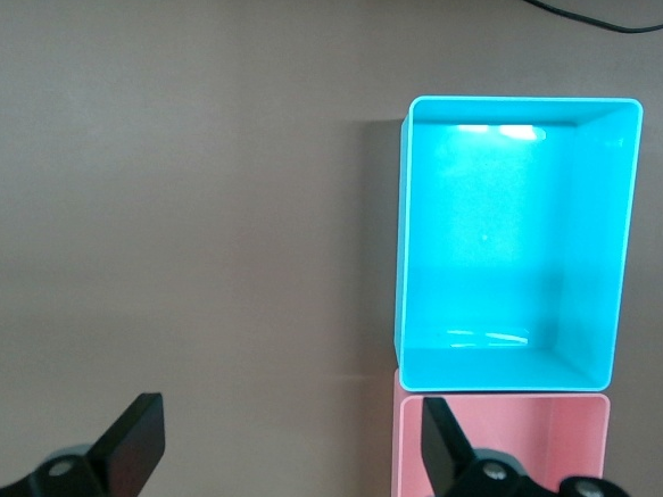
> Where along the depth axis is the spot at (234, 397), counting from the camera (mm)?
599 millimetres
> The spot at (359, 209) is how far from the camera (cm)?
56.2 centimetres
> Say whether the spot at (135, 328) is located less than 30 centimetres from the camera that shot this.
no
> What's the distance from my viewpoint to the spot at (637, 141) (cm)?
45.8 centimetres
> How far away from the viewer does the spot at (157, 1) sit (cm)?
51.8 centimetres
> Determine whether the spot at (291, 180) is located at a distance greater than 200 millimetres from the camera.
yes
